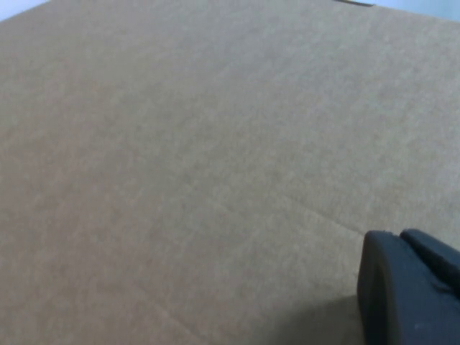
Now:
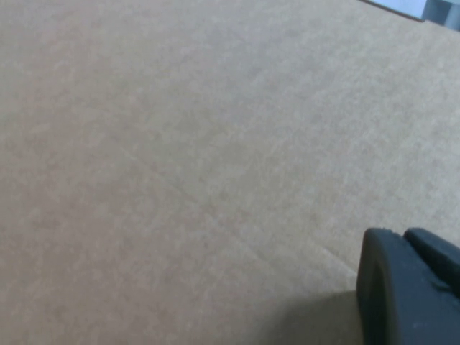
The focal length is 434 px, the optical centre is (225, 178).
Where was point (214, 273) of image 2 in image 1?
[229, 314]
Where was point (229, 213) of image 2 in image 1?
[244, 252]
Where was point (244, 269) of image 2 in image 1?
[259, 308]
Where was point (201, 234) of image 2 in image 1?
[217, 275]
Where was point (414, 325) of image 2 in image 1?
on the gripper
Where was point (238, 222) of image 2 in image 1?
[253, 261]
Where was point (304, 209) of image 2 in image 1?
[318, 244]
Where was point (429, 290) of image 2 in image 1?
on the gripper
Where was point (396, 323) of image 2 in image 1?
on the gripper
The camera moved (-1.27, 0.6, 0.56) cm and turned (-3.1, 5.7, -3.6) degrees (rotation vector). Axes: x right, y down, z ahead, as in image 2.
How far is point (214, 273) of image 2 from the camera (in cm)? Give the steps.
Same point in image 1: (229, 314)
Lens distortion: small
Without the rotation = (229, 314) rotated by (3.1, -5.7, 3.6) degrees = (178, 288)
Shift in x = 178 - 214 = -36 px
Pixels from centre = 178 - 225 = -47 px
Depth = (focal length * move right - pixels from centre * move ahead) / shift = (434 * (-1.27) - (-47) * 0.56) / (-36) = (-551.18 - (-26.32)) / (-36) = -524.86 / (-36) = 14.6 cm
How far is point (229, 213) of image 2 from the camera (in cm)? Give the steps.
Same point in image 1: (244, 252)
Lens distortion: small
Without the rotation = (244, 252) rotated by (3.1, -5.7, 3.6) degrees = (197, 228)
Shift in x = 197 - 229 = -32 px
Pixels from centre = 197 - 225 = -28 px
Depth = (focal length * move right - pixels from centre * move ahead) / shift = (434 * (-1.27) - (-28) * 0.56) / (-32) = (-551.18 - (-15.68)) / (-32) = -535.5 / (-32) = 16.7 cm
